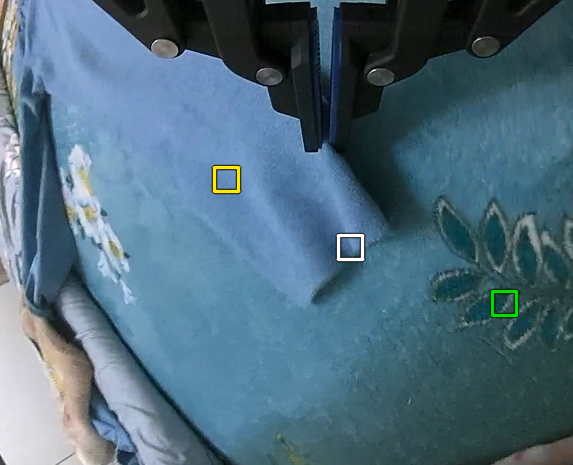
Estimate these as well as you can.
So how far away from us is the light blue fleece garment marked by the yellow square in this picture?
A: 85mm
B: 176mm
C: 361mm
B
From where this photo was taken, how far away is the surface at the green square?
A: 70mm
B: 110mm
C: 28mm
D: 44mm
B
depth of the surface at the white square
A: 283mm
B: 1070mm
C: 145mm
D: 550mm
C
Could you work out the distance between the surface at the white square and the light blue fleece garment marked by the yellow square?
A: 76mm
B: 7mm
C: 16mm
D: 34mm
A
